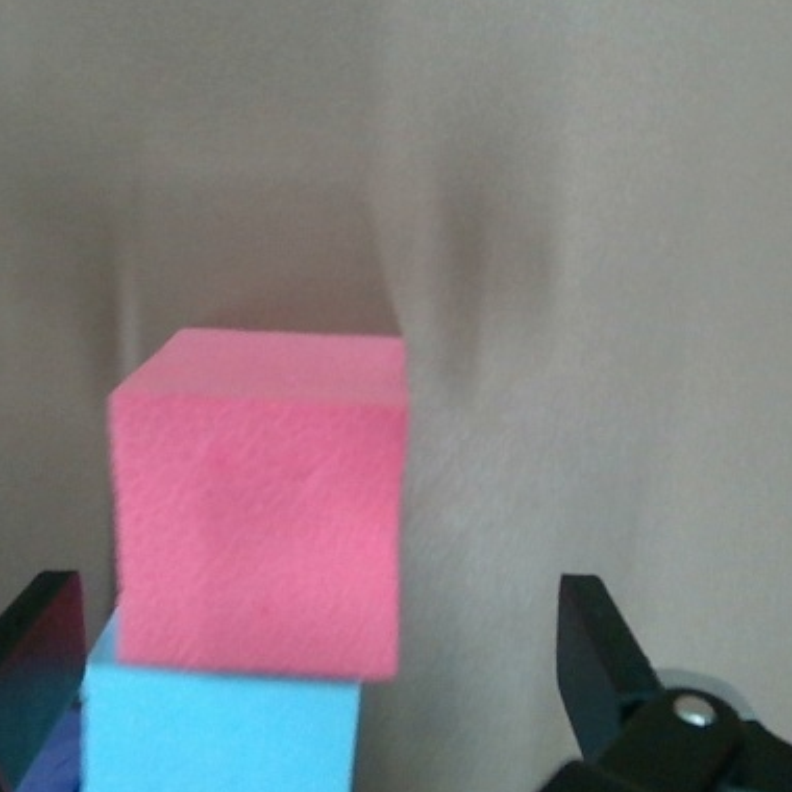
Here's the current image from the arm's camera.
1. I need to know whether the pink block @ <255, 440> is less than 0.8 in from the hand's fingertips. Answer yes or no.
No
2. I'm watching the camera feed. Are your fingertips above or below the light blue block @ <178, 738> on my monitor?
Above
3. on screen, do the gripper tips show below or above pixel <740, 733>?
Above
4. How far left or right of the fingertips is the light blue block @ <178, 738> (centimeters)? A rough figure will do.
left: 3
